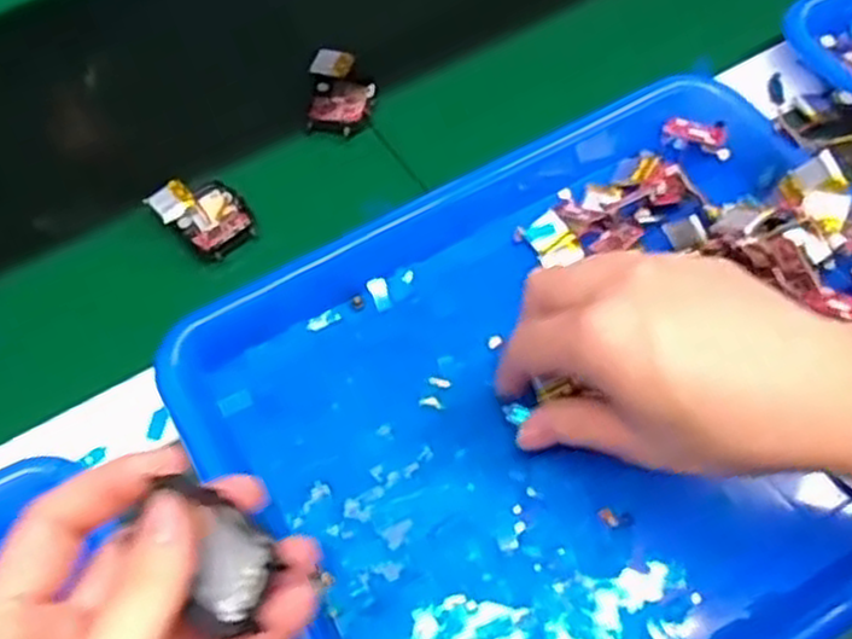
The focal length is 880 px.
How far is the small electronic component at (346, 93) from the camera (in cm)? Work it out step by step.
Edges: (344, 50), (344, 137)
Physical span ≈ 5.1 cm
Span in pixels = 137 − 50 = 87 px
Depth = focal length × physical span ÷ span in pixels = 880 × 5.1 ÷ 87 = 51.6 cm
